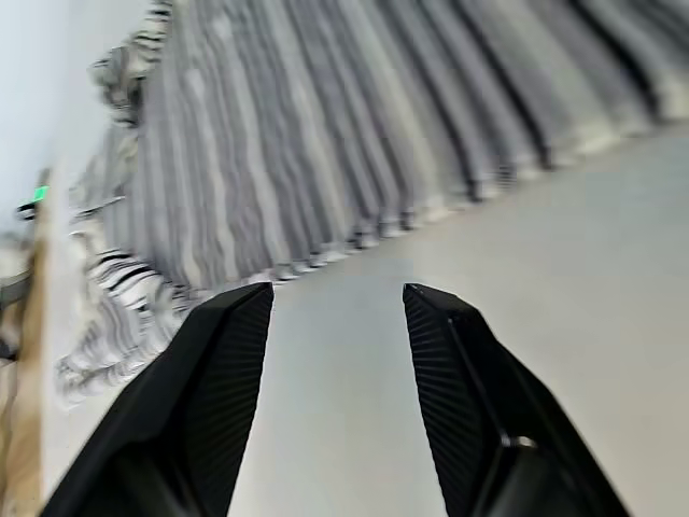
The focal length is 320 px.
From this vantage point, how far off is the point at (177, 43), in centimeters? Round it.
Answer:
29
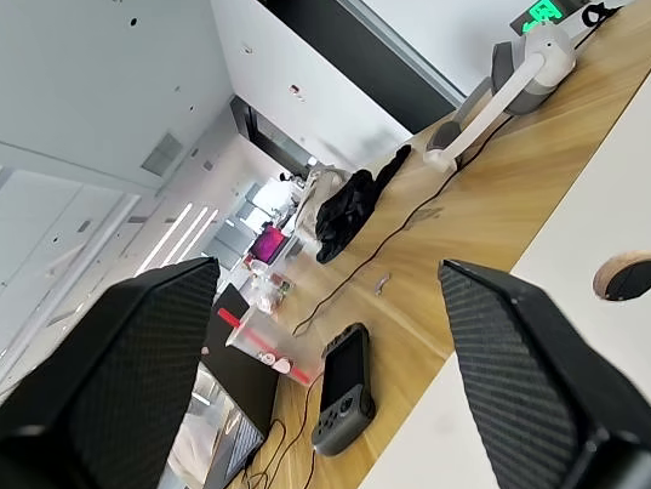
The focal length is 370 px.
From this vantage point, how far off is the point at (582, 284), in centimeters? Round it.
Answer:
31
